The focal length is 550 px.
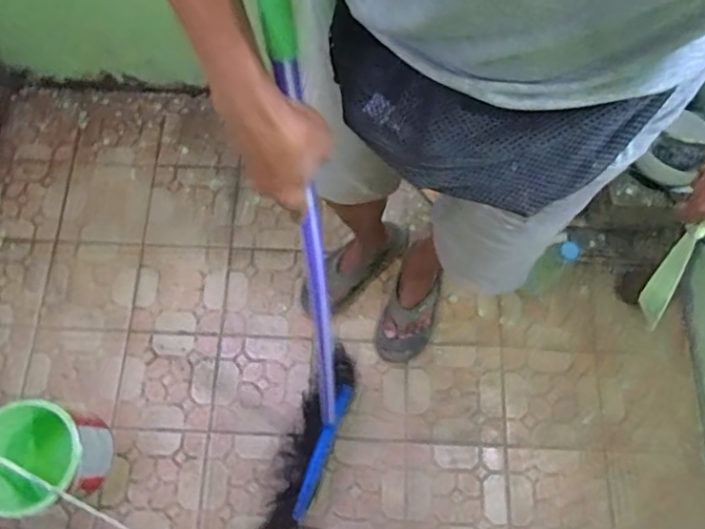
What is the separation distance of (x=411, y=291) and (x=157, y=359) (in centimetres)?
56.1

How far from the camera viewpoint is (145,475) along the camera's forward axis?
1.11m

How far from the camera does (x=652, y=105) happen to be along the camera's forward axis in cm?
38.6

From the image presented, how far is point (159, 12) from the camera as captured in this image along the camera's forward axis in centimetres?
118.2

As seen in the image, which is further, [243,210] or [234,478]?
[243,210]

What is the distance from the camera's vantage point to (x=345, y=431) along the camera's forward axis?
112.8 centimetres

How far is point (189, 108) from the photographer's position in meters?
1.37

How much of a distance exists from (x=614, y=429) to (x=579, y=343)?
18.3 cm

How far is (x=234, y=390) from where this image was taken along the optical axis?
116.2cm

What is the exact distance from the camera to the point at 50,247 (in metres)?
1.27

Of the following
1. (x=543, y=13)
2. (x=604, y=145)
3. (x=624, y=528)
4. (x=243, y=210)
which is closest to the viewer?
(x=543, y=13)

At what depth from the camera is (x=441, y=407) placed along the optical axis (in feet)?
3.78

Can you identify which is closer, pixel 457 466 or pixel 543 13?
pixel 543 13

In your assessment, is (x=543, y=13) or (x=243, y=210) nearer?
(x=543, y=13)

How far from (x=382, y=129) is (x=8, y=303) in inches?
45.37

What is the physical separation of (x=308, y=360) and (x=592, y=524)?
2.113ft

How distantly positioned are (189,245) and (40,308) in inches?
13.73

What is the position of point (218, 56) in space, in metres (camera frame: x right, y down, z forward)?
(-0.087, -0.135, 0.357)

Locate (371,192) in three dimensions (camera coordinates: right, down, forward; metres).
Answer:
(0.024, -0.096, 0.732)

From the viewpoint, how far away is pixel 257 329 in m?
1.21

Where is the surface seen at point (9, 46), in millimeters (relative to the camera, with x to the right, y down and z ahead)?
(-767, -487, 1223)

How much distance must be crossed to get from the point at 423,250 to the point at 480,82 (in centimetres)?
82.6

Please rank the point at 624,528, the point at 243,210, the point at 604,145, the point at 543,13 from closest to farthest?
the point at 543,13 < the point at 604,145 < the point at 624,528 < the point at 243,210
